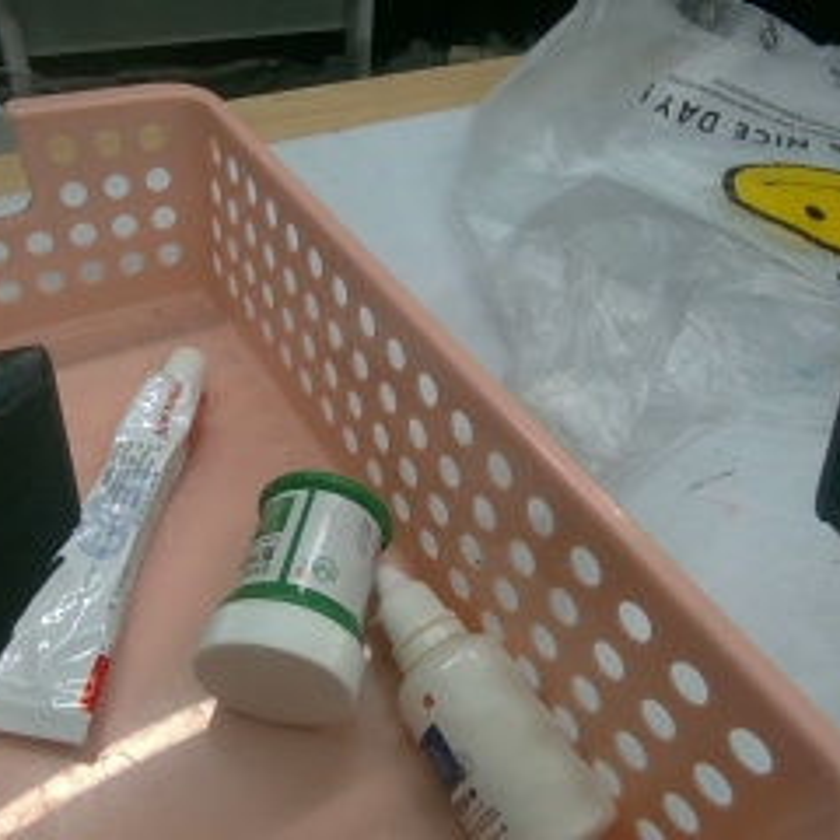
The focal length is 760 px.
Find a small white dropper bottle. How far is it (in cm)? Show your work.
Pixel: (516, 775)
Edge pixels: (422, 748), (520, 680)
Apparent size = √((520 − 422)² + (748 − 680)²) = 119 px
Real size ≈ 2.8 cm
Distance = focal length × real size ÷ apparent size = 760 × 2.8 ÷ 119 = 17.9 cm
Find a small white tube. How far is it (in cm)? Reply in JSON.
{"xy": [36, 698], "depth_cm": 18.5}
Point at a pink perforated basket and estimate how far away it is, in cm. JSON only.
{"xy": [169, 246], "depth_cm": 29.4}
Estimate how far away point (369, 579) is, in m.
0.201
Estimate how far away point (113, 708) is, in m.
0.195
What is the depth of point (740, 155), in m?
0.451
